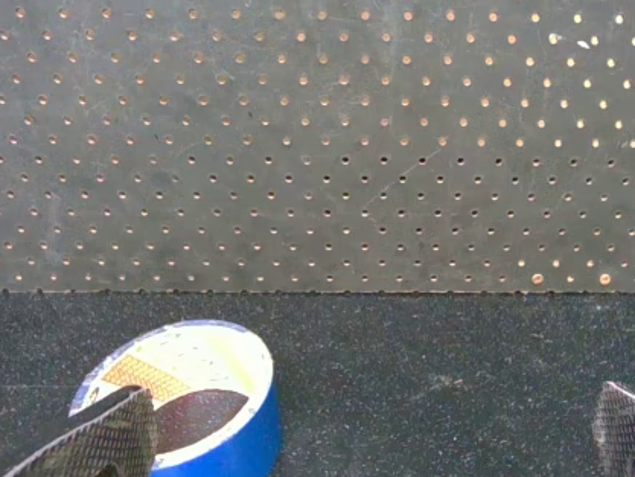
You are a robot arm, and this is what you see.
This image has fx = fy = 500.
The depth at the point at x=259, y=366 is 10 in.
The point at x=367, y=396 sits 11 in from the camera.
In camera coordinates, the point at x=580, y=215 has a depth of 13 in.
The point at x=81, y=348 sits 14 in from the camera.
